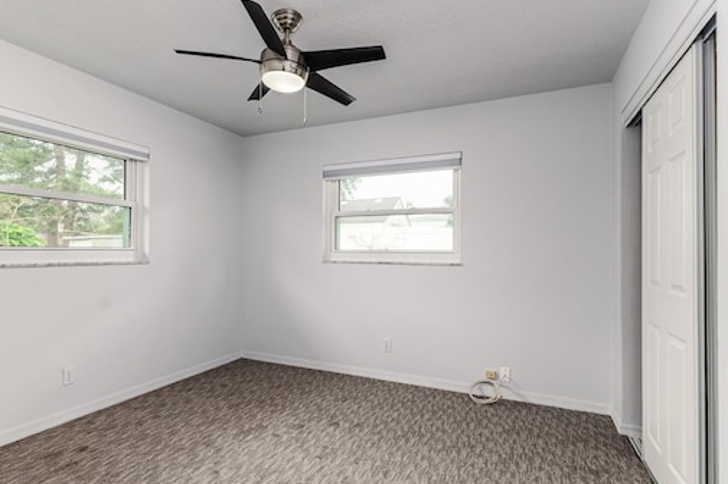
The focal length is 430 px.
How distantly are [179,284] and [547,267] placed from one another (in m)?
3.19

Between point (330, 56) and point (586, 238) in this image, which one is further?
point (586, 238)

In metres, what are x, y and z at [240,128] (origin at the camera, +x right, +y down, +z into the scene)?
(-1.30, -1.18, 4.42)

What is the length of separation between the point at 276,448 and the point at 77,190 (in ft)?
7.78

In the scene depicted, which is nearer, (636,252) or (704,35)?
(704,35)

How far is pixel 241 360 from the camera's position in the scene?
4548 millimetres

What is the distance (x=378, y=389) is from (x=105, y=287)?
2384 mm

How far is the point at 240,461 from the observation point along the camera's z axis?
241cm

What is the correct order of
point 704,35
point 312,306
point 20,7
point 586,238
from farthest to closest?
1. point 312,306
2. point 586,238
3. point 20,7
4. point 704,35

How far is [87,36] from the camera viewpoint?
2485 millimetres

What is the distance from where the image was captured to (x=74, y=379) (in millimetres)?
2893

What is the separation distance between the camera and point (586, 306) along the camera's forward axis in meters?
3.43

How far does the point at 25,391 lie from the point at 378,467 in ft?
7.50

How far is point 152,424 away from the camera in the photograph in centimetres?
286

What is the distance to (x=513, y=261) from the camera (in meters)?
3.64

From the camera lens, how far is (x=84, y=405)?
2961mm

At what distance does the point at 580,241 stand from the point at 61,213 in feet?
12.7

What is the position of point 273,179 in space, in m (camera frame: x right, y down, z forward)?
(-0.99, -0.68, 4.58)

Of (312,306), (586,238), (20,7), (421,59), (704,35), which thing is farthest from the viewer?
(312,306)

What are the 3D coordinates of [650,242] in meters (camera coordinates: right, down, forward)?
(1.56, 0.01, 2.48)

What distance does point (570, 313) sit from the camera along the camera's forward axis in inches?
137

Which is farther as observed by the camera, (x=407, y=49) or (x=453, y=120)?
(x=453, y=120)

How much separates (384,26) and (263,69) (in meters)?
0.79
